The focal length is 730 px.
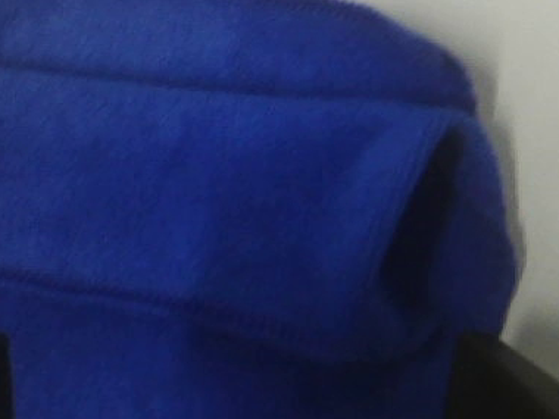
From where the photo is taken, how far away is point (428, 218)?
0.15 metres

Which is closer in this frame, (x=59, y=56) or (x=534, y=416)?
(x=534, y=416)

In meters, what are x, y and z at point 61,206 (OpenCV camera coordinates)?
(-0.054, -0.001, 0.179)

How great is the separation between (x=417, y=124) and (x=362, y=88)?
1.8 cm

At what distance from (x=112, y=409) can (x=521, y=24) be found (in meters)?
0.13

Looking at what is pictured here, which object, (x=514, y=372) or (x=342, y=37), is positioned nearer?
(x=514, y=372)

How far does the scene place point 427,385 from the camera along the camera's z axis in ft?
0.51

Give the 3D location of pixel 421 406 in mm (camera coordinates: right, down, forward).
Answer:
(29, 40, 155)

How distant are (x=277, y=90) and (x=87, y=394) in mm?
85

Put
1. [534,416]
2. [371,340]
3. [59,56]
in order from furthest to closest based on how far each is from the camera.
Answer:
[59,56] > [371,340] > [534,416]

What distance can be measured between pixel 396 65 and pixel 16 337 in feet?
0.37

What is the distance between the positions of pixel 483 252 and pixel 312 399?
0.05 metres

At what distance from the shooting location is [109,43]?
0.614 ft

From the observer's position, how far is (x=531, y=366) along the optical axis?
0.352ft

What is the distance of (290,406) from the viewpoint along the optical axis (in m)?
0.16

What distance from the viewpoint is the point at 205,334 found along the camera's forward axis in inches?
6.54

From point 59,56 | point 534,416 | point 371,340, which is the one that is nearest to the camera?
point 534,416

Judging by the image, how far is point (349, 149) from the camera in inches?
6.16

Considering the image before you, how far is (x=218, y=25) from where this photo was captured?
0.581 ft

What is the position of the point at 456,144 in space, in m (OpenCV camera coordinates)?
(0.035, -0.013, 0.149)

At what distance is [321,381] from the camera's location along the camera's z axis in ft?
0.52
